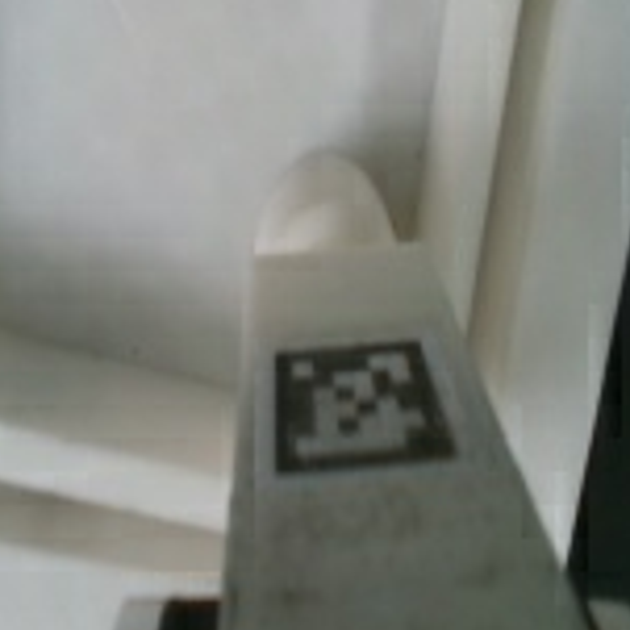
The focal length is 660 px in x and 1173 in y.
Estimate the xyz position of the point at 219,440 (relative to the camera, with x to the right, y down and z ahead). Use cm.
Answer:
(-2.0, 1.5, 13.7)

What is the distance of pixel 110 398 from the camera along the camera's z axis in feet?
0.453

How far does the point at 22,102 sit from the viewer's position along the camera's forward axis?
0.138 m

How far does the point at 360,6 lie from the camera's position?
0.141 m

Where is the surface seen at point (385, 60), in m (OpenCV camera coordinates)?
(0.016, -0.031, 0.144)

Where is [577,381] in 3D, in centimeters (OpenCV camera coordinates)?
(5.2, 0.7, 13.1)

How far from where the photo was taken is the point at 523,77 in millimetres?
122

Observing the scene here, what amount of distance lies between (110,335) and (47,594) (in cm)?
3.4

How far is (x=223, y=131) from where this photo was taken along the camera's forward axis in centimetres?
14.3

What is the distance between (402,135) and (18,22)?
3.21 inches

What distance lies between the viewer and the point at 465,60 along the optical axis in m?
0.132

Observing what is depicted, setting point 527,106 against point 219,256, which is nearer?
point 527,106

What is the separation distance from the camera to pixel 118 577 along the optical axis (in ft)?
0.422

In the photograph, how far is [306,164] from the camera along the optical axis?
142mm

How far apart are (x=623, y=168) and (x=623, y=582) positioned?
0.079 metres

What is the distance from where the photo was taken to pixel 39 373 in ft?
0.452

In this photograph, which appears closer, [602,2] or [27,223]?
[602,2]

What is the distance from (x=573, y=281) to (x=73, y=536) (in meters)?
0.100

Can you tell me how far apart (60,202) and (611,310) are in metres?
0.114

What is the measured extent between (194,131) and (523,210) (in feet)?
0.226

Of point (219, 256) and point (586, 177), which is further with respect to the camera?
point (219, 256)
